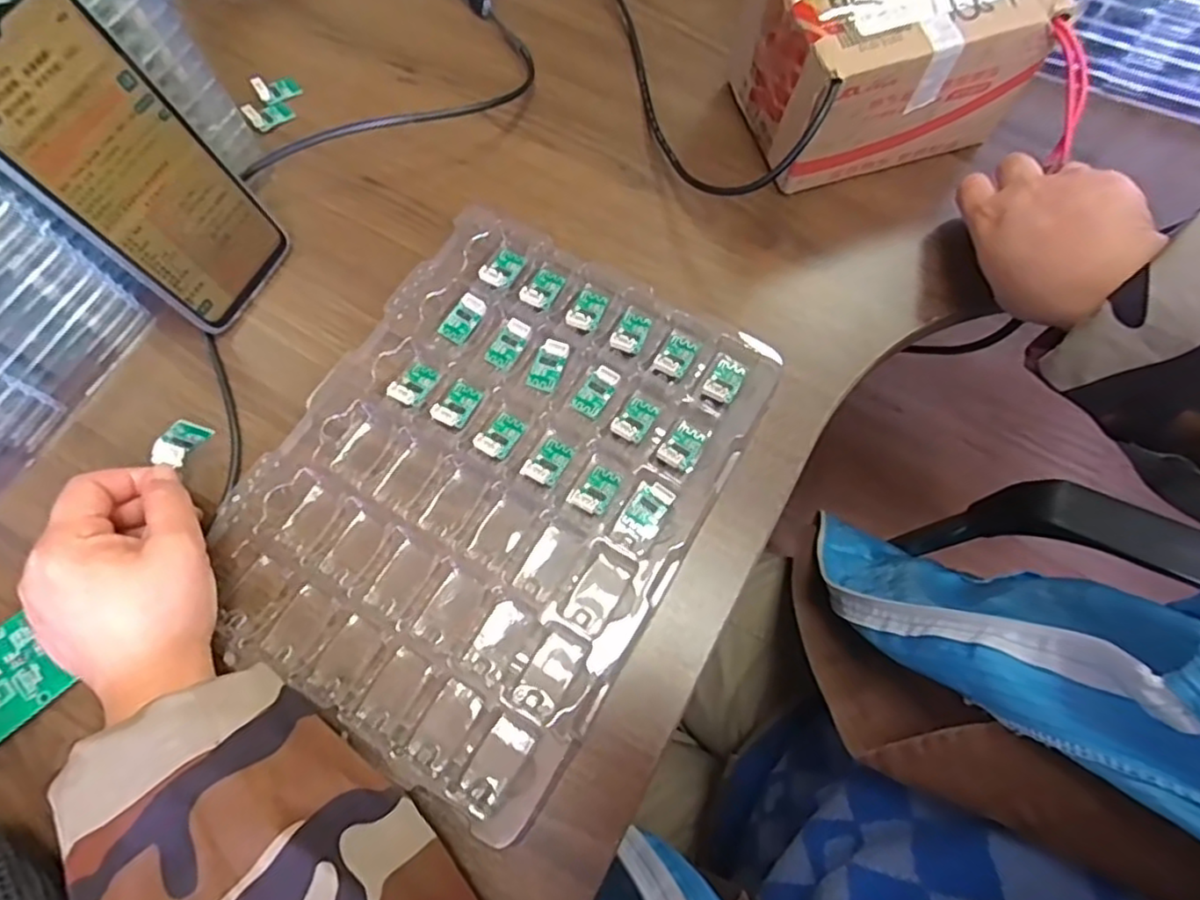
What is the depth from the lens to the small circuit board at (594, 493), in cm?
35.9
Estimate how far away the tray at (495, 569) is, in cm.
35.8
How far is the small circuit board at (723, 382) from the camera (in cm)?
37.9
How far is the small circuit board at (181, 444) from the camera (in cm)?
35.2
